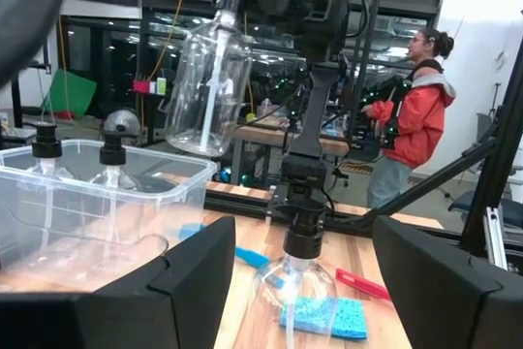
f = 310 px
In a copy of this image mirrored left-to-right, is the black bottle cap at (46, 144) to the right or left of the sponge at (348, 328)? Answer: right
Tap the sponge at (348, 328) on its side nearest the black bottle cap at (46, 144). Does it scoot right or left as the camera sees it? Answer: right
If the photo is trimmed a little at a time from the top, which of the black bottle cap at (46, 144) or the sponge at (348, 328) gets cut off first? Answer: the black bottle cap
